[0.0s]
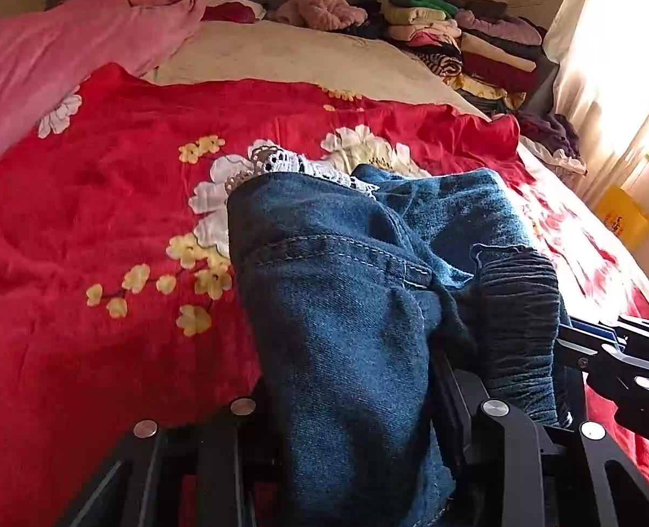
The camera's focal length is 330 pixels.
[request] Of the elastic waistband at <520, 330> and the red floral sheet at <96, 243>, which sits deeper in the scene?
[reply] The red floral sheet.
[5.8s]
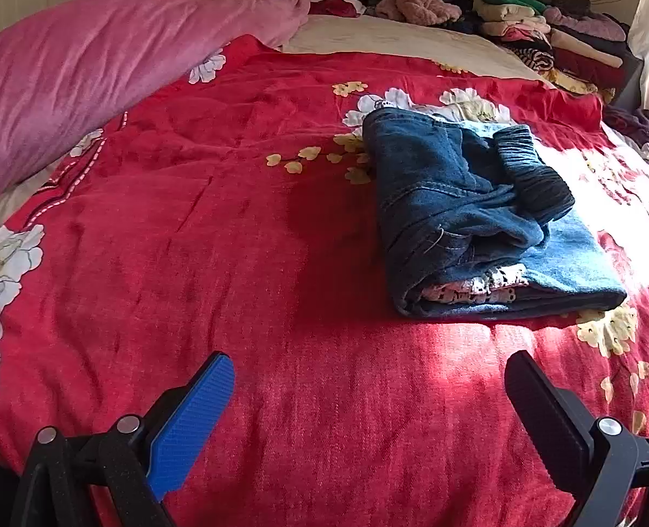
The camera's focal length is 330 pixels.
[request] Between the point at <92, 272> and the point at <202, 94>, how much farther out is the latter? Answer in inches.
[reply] 7.6 inches.
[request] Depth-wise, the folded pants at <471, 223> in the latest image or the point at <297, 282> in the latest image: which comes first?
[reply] The folded pants at <471, 223> in the latest image.
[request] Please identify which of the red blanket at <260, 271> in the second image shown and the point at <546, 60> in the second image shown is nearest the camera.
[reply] The red blanket at <260, 271> in the second image shown.
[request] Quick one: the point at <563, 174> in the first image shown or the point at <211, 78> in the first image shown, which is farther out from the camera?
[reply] The point at <563, 174> in the first image shown.
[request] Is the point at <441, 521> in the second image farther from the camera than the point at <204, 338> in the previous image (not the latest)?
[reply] Nope.
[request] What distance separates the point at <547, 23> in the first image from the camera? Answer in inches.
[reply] 51.9 inches.
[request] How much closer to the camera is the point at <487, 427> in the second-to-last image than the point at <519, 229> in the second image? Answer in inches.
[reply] 3.4 inches.
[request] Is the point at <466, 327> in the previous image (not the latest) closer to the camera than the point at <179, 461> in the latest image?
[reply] Nope.
